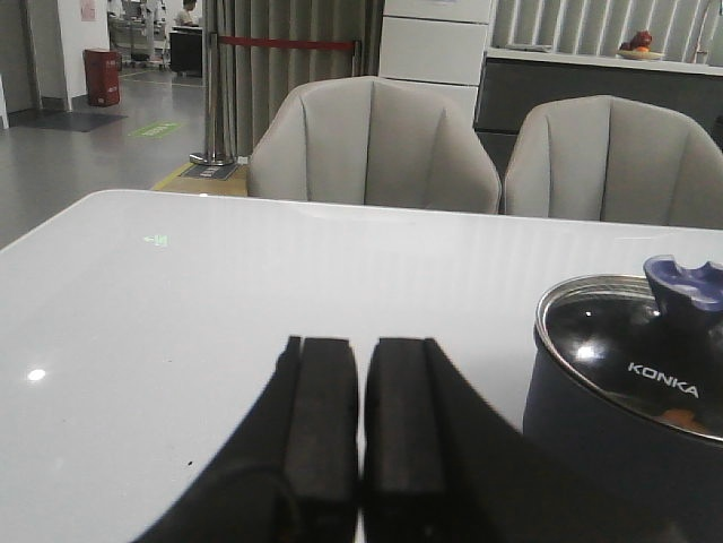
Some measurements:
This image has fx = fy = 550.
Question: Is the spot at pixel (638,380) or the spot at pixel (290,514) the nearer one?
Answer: the spot at pixel (290,514)

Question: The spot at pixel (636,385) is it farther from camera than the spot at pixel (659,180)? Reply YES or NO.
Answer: NO

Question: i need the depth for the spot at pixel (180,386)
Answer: ~42.2 cm

